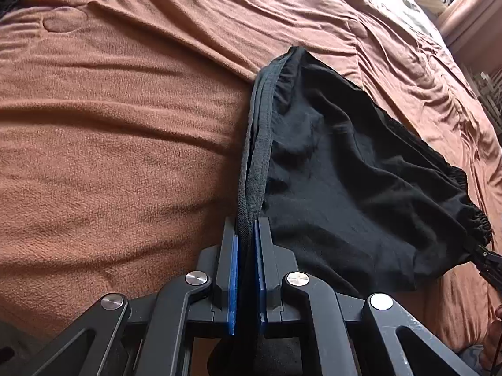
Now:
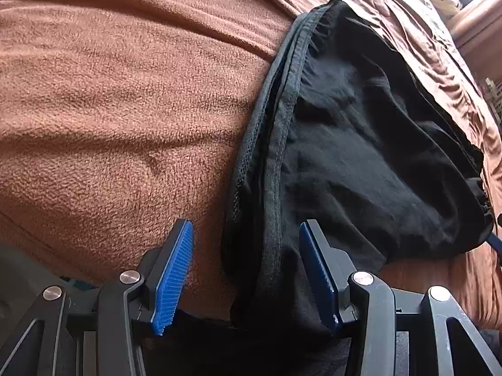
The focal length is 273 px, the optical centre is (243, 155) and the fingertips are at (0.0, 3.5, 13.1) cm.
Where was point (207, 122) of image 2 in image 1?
[149, 236]
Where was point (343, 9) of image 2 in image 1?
[303, 56]
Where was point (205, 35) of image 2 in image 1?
[149, 136]
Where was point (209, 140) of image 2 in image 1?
[152, 252]
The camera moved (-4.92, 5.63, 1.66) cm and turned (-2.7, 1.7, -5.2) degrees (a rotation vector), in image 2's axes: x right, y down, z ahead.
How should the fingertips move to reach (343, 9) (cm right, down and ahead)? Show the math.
Match in image 1: (303, 56)
Lens distortion: too large to triangulate
Depth by eye ≈ 25.5 cm
Right of the camera ≈ 11.1 cm
Down from the camera ≈ -16.1 cm
From the fingertips = (right, down, depth) − fingertips = (11.1, -16.1, 25.5) − (0.0, 3.5, 13.1) = (11.1, -19.6, 12.4) cm
Is that point where the fingertips would close? no
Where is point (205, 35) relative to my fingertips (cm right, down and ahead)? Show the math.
Match in image 1: (149, 136)
Lens distortion: too large to triangulate
Depth by eye ≈ 18.3 cm
Right of the camera ≈ -2.8 cm
Down from the camera ≈ -8.8 cm
From the fingertips = (right, down, depth) − fingertips = (-2.8, -8.8, 18.3) − (0.0, 3.5, 13.1) = (-2.8, -12.3, 5.2) cm
Is that point where the fingertips would close? no
